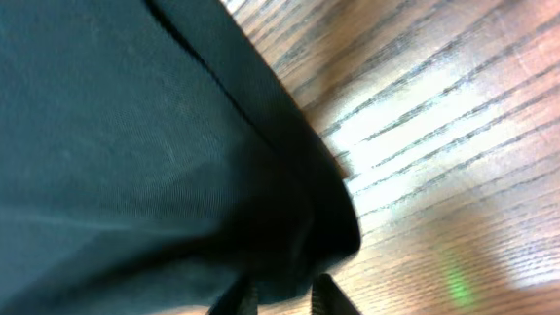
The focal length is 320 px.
How far would my fingertips travel in a straight line to get to the black garment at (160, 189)? Roughly is fine.
=> 68 mm away.
